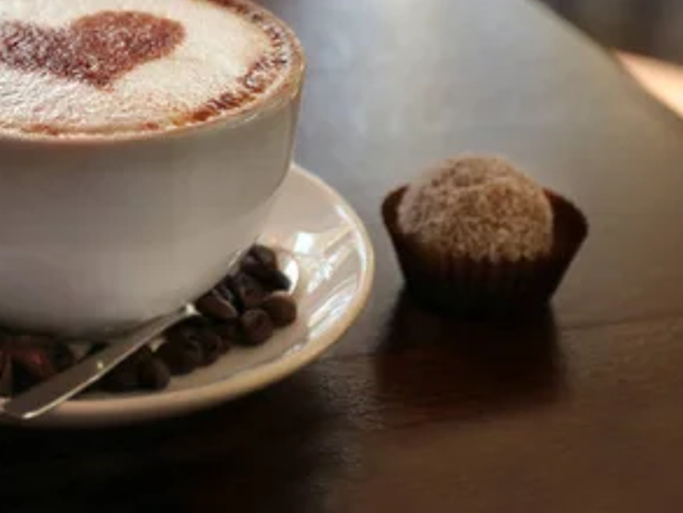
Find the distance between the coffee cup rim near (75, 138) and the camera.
52.0 centimeters
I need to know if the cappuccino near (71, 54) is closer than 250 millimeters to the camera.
no
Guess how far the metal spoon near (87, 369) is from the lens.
52.8 centimeters
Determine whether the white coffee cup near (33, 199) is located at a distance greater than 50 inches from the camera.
no
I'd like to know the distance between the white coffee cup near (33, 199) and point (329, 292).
8.6 centimeters
